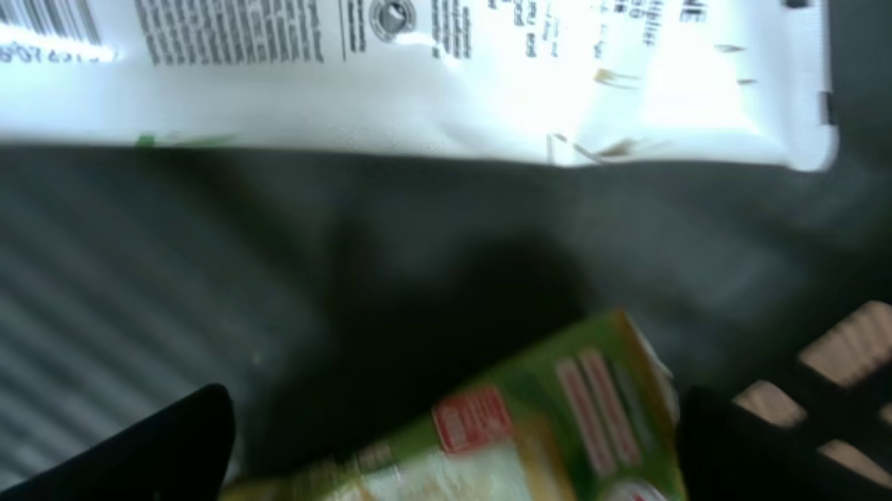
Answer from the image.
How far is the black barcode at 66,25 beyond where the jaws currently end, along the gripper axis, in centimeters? 1.2 cm.
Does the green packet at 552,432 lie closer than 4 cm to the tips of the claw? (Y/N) Y.
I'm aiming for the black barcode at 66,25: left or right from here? Left.
